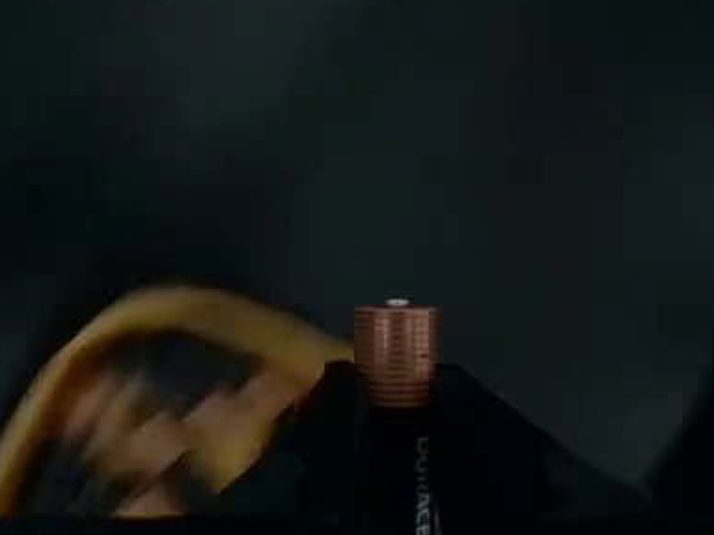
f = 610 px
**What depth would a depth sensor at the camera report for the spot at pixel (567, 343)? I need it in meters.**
The depth is 0.277 m.

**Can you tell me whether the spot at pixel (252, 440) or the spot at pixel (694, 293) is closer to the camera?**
The spot at pixel (252, 440) is nearer the lens.

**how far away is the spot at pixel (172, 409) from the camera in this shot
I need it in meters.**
Roughly 0.176 m from the viewpoint.

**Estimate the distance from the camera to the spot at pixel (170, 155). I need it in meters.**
Depth: 0.188 m.

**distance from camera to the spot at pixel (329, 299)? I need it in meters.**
Roughly 0.220 m.

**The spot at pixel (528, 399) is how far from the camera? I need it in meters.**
Looks like 0.272 m.

